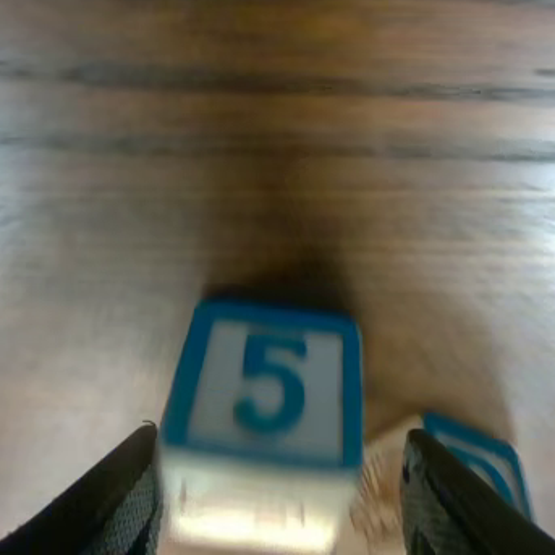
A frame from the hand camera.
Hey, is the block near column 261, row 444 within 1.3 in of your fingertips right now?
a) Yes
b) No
a)
